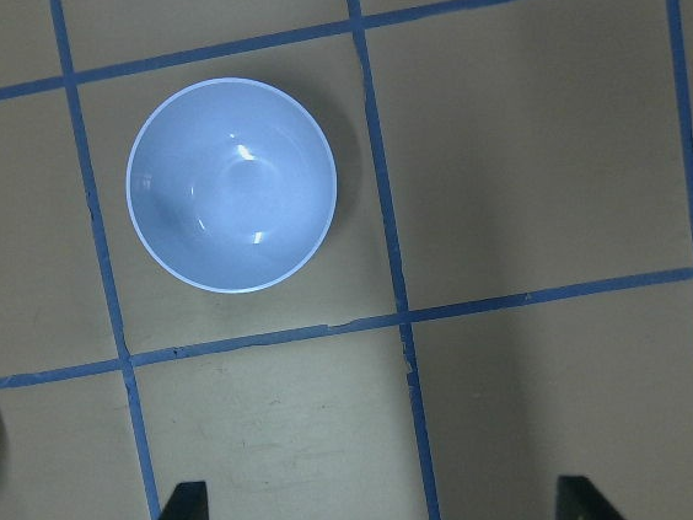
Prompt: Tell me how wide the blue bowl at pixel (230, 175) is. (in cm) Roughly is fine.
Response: 15 centimeters

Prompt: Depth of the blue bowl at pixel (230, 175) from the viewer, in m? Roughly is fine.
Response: 0.46 meters

